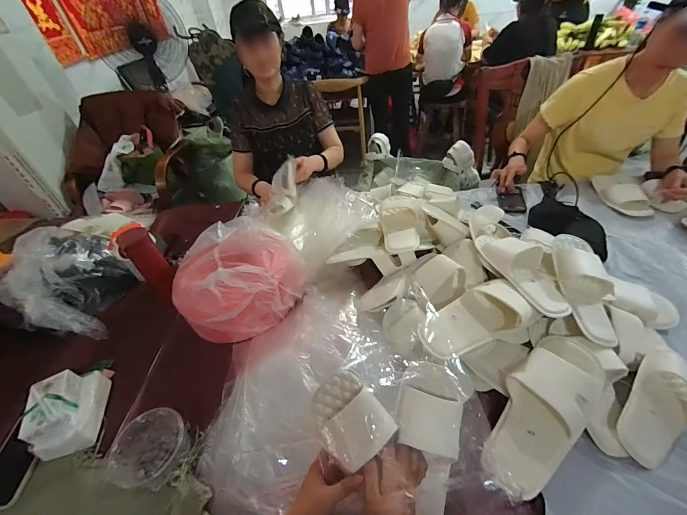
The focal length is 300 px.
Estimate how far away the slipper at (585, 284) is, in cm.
62.6
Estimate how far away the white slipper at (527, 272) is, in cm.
63.0
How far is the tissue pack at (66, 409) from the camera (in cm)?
58.7
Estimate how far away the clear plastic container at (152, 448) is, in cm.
52.2
